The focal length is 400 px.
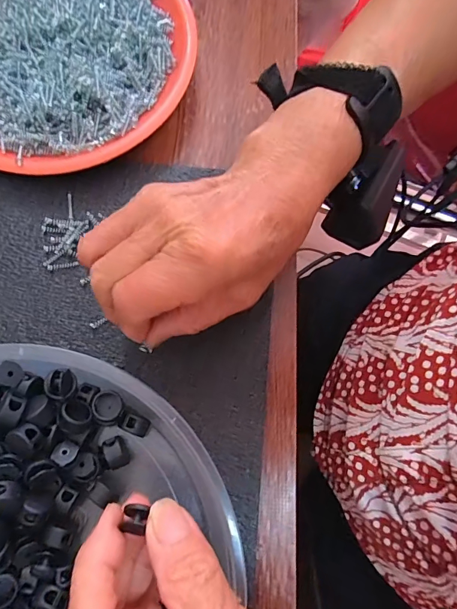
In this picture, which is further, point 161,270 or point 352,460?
point 352,460

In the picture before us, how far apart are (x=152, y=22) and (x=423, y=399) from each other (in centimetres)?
31.5

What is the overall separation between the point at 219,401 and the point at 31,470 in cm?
11.0

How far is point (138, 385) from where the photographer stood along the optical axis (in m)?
0.20

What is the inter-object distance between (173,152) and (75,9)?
0.371ft

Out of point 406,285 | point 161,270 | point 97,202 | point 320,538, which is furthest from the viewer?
point 320,538

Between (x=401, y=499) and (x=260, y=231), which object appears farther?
(x=401, y=499)

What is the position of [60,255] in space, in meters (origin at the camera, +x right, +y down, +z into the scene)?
(-0.110, -0.031, 0.253)

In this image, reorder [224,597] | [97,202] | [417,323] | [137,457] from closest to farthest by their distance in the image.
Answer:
[224,597]
[137,457]
[97,202]
[417,323]

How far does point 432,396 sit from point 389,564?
0.15m

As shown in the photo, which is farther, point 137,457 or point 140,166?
point 140,166

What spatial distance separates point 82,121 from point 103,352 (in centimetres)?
15.9

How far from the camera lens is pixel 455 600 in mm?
263

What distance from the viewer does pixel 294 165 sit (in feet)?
0.66

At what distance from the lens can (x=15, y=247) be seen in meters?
0.25

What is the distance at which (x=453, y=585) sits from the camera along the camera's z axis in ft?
0.86

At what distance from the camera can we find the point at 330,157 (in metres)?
0.21

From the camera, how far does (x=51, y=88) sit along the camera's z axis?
0.27 m

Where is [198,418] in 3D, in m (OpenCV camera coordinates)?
(-0.019, 0.070, 0.236)

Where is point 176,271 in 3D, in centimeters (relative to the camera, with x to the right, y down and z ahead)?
(-2.2, -1.4, 16.8)

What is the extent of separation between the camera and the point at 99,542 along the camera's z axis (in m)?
0.14

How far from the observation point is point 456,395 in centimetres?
24.0

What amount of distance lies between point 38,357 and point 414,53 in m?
0.26
